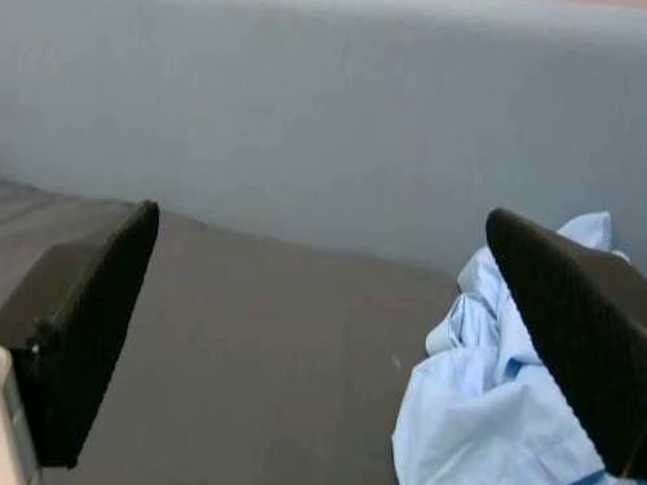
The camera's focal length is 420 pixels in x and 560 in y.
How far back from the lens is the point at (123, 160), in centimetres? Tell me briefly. 84.2 cm.
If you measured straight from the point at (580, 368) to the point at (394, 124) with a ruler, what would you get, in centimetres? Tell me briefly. Around 68.4 cm, point to point.
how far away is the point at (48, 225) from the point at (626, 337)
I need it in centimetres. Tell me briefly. approx 79.6 cm
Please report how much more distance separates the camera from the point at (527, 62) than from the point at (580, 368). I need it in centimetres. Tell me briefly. Roughly 60.7 cm.
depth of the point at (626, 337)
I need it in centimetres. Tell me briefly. About 8.9 cm from the camera.
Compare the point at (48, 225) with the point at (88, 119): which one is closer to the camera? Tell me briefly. Closer: the point at (48, 225)
